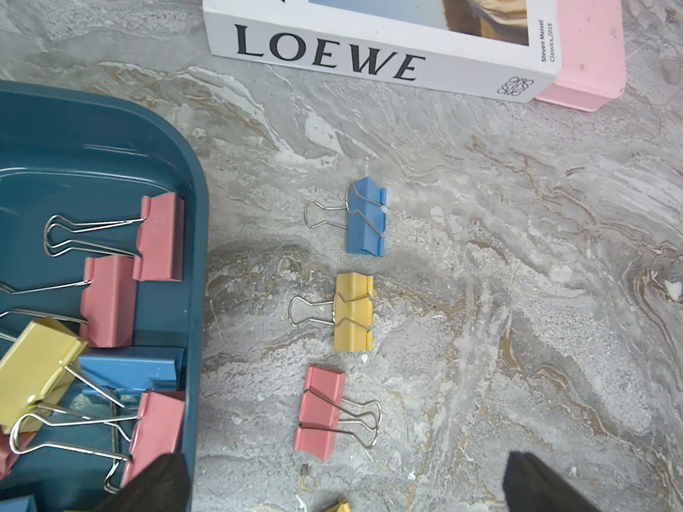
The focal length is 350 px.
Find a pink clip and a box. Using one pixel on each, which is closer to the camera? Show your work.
Pink clip: at (162, 209), depth ≈ 22.0 cm
Box: at (451, 26), depth ≈ 26.3 cm
Compare the depths: 22.0 < 26.3
Closer: pink clip
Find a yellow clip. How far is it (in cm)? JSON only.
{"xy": [30, 377], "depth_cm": 18.3}
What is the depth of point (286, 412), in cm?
24.1
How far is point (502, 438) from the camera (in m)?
0.278
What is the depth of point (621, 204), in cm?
33.8
